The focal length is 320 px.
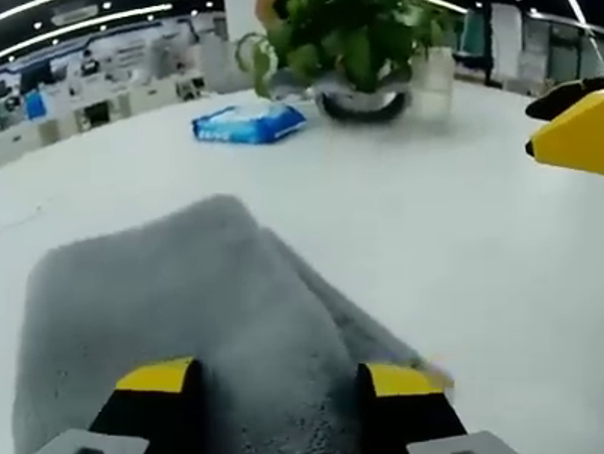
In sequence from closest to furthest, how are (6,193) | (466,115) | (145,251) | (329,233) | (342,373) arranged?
(342,373)
(145,251)
(329,233)
(6,193)
(466,115)

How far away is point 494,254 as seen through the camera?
0.697 ft

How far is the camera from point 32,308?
0.402ft

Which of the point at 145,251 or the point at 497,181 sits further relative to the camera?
the point at 497,181

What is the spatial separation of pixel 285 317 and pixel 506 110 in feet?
3.12

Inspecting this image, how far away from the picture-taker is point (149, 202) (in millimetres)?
313

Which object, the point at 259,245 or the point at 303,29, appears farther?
the point at 303,29

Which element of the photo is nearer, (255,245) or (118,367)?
(118,367)

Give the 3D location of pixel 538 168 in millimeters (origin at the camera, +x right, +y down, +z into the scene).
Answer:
(349, -86, 368)

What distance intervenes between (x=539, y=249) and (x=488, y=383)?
0.15 metres

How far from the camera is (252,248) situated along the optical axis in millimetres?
163

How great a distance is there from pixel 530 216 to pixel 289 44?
1.446 feet

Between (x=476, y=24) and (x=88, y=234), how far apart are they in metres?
1.91

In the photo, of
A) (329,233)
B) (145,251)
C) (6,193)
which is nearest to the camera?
(145,251)

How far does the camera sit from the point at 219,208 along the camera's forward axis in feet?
0.62

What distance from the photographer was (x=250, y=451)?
83 mm

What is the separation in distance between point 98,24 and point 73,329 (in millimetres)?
6367

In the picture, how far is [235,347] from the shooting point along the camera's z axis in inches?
4.54

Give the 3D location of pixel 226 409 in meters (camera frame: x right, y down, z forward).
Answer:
(-0.025, 0.063, 0.095)

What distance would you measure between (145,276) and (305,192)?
0.631ft

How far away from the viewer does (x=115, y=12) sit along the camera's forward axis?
4.05 metres

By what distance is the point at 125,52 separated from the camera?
14.846 ft

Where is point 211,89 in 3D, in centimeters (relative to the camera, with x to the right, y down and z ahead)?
(-61.1, -95.7, 201.4)
